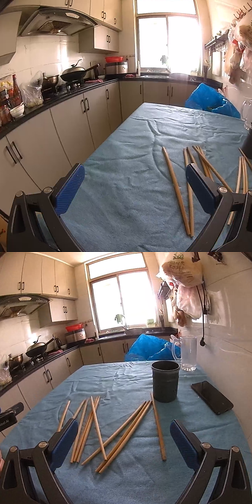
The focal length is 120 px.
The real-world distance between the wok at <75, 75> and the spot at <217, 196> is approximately 137.6 cm.
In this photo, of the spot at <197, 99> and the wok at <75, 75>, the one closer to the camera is the spot at <197, 99>.
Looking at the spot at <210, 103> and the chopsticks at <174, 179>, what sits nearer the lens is the chopsticks at <174, 179>.
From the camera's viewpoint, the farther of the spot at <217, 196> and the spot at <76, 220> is the spot at <76, 220>.
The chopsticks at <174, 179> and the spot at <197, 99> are 74.1 cm apart.
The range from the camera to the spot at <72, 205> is 17.5 cm.
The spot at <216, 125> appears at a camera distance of 41.7 cm.
